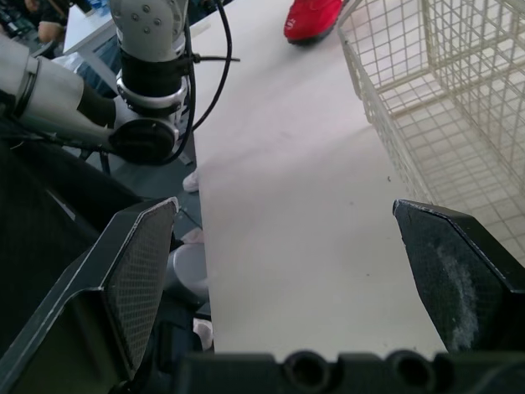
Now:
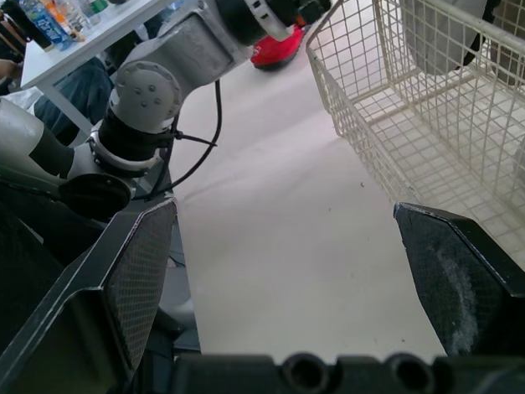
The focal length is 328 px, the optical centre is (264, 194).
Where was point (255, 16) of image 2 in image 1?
moved
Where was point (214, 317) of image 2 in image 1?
[227, 301]
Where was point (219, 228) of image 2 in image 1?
[239, 212]
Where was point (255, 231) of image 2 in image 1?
[274, 219]
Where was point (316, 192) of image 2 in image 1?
[338, 183]
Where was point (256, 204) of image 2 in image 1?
[277, 190]
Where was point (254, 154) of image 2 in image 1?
[279, 138]
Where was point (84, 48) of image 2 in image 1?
hidden
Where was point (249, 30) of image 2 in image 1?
moved
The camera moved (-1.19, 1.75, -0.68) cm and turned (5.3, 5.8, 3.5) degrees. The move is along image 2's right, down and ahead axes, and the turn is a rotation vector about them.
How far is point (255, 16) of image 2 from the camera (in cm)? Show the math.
Match in image 1: it moved, so can't triangulate
Estimated depth ≈ 22.1 cm
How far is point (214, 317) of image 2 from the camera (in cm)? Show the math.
Match in image 1: (227, 301)
Lens distortion: small
With the camera's turn undone = (227, 301) rotated by (-5.3, -5.8, -3.5) degrees = (199, 341)
Parallax in y = 341 − 317 = 24 px
Pixels from centre = 341 − 194 = 147 px
Depth = (focal length × move down − pixels from centre × move ahead) ÷ parallax = (328 × 1.75 − 147 × (-0.68)) ÷ 24 = (574 − (-99.96)) ÷ 24 = 673.96 ÷ 24 = 28.1 cm
